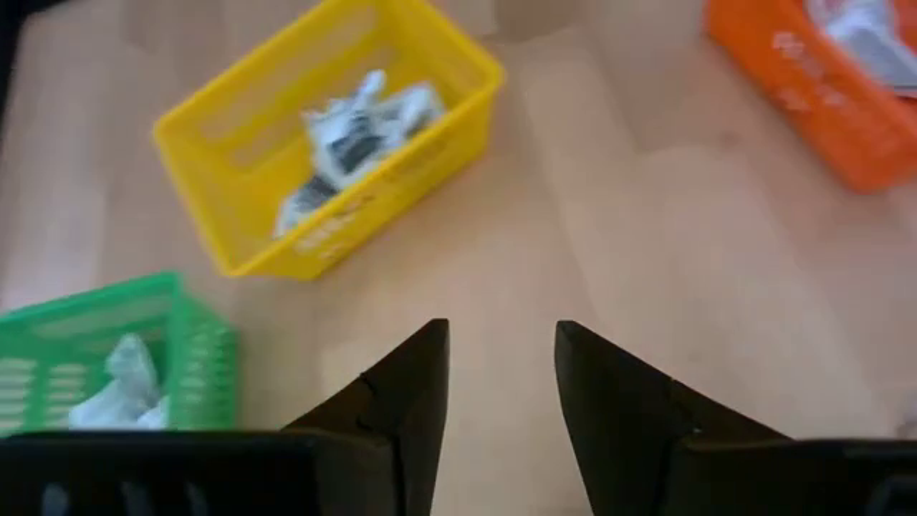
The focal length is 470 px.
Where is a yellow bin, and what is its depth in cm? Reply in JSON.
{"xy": [231, 136], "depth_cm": 26.3}
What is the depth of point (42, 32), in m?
0.395
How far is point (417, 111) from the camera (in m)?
0.213
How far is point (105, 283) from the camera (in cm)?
28.5
